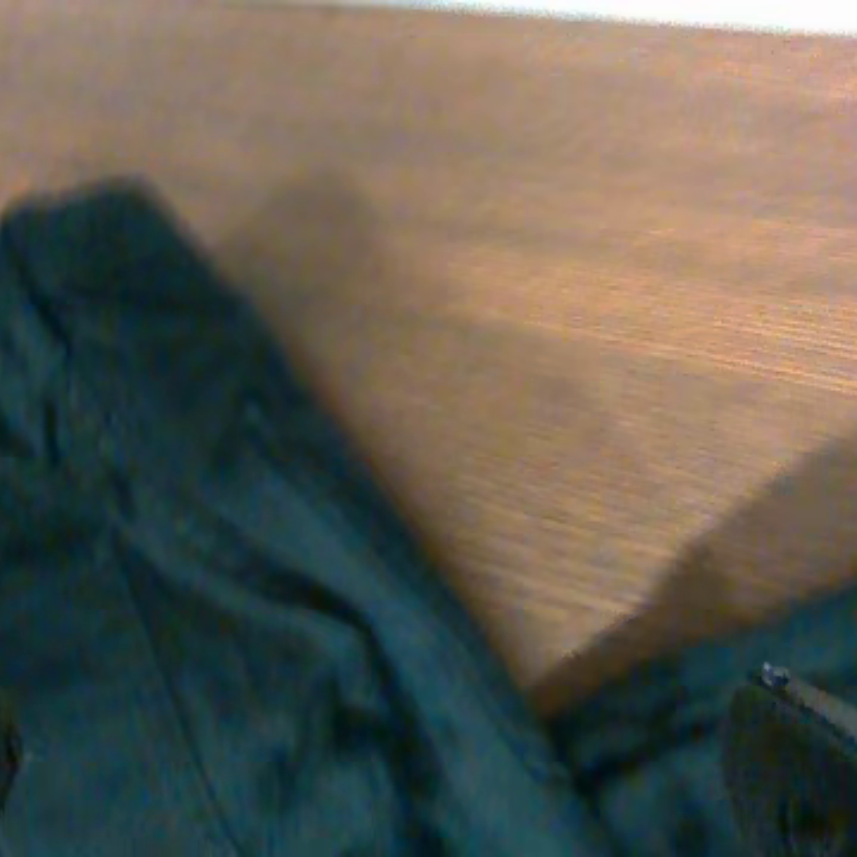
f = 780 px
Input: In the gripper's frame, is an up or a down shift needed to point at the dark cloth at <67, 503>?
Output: down
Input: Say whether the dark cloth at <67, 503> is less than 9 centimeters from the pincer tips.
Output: no
